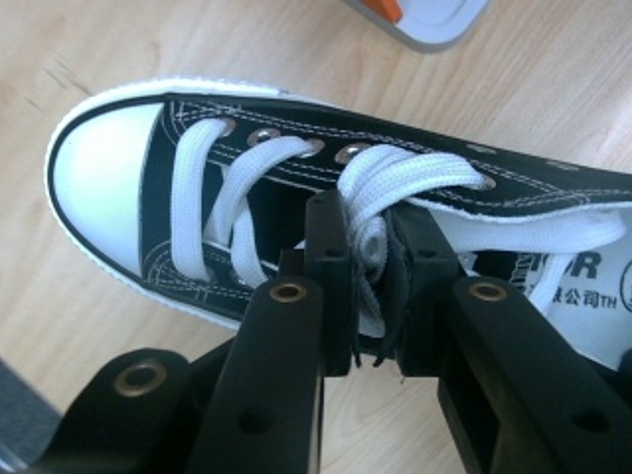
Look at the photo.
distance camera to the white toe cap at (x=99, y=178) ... 165 millimeters
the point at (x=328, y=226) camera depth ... 99 millimeters
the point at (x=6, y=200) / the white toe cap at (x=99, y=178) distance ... 145 millimeters
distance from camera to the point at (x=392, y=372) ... 235 millimeters
